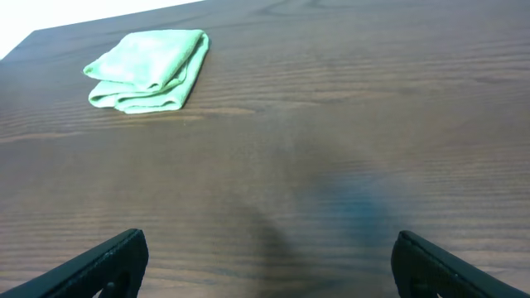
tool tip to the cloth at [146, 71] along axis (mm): 275
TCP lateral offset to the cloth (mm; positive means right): -153
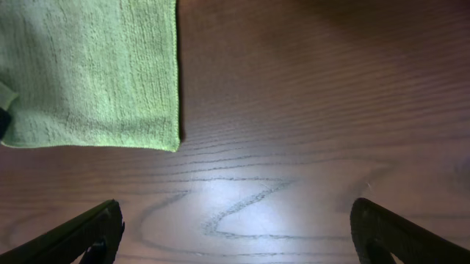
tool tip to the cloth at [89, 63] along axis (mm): 177
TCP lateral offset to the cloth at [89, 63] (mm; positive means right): -149
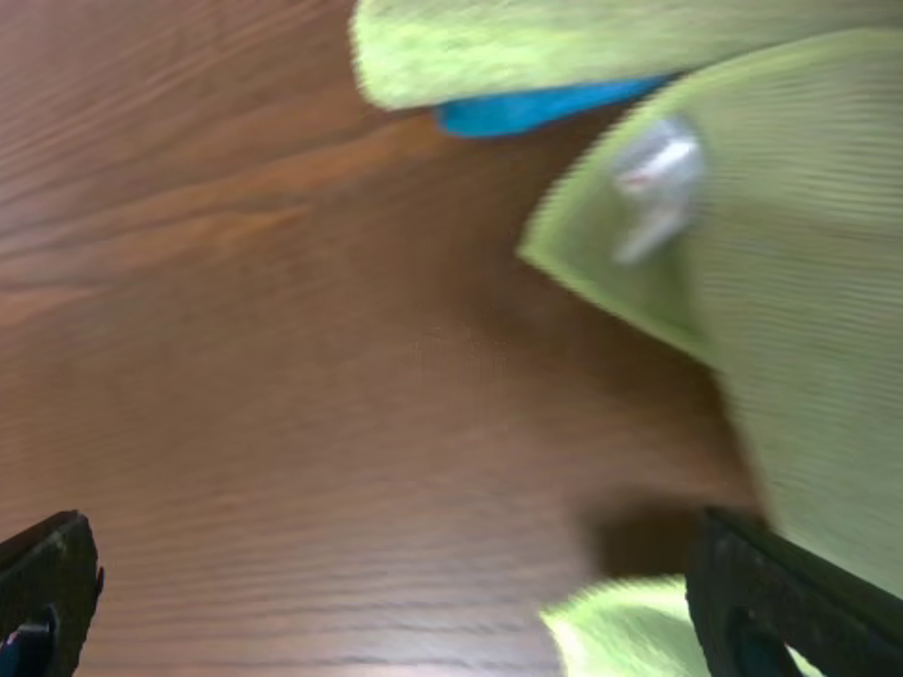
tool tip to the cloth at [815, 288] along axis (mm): 53
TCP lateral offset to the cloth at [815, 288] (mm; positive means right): +94
